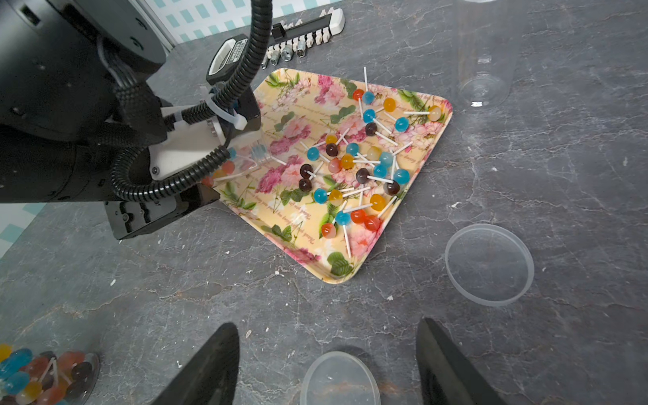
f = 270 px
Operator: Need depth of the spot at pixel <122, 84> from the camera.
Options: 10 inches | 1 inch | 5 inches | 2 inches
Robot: 5 inches
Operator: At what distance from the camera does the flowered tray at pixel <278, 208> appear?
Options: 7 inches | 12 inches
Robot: 12 inches
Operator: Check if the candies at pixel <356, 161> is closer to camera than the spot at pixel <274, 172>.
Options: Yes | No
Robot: Yes
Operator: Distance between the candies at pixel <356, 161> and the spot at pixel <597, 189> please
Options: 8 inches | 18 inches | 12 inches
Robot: 8 inches
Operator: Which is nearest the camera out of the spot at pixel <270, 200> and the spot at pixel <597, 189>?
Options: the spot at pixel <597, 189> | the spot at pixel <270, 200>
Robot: the spot at pixel <597, 189>
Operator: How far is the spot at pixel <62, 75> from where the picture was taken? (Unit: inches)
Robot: 5 inches
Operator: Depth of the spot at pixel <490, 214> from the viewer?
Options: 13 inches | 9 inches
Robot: 9 inches
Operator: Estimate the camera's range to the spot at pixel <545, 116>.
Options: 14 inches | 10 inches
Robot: 10 inches
